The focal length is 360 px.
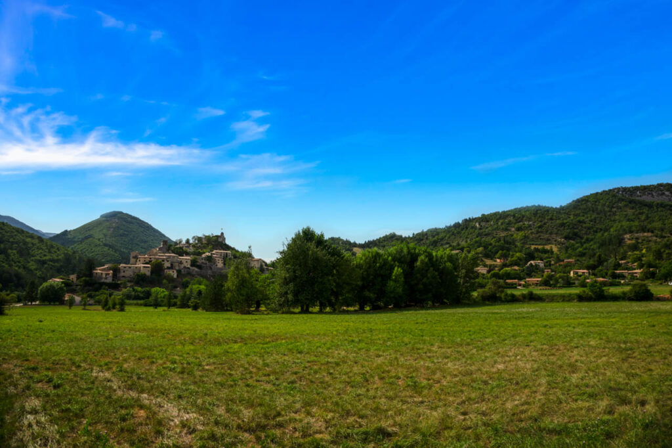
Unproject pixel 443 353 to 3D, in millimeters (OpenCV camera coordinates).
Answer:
(5784, 6909, 19188)

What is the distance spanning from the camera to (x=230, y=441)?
8953 mm

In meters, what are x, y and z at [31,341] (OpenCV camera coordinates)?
(-18.45, 7.13, 21.67)

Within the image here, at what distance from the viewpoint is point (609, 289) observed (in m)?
78.1

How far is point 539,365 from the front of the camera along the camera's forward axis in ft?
51.9

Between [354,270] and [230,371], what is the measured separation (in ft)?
157

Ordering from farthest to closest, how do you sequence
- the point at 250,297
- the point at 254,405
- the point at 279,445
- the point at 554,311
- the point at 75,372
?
the point at 250,297
the point at 554,311
the point at 75,372
the point at 254,405
the point at 279,445

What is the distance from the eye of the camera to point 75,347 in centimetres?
2031

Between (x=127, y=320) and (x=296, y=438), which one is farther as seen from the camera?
(x=127, y=320)

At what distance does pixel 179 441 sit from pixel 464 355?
14.2 m

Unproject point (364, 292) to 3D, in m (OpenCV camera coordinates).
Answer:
(5.23, 12.57, 65.62)

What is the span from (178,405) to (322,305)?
1961 inches

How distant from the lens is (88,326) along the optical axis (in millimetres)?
33281

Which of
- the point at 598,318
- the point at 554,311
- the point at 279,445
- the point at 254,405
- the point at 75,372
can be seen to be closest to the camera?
the point at 279,445

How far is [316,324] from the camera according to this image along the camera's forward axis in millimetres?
35812

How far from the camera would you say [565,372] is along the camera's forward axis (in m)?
14.5

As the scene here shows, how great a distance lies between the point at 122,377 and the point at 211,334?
13.3m

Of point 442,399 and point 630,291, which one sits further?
point 630,291

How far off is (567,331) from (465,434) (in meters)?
22.4

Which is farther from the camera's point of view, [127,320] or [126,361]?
[127,320]

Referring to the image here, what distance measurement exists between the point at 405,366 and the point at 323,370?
12.3ft

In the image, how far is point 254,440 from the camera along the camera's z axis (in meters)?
9.13

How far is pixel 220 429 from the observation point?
9.54 meters
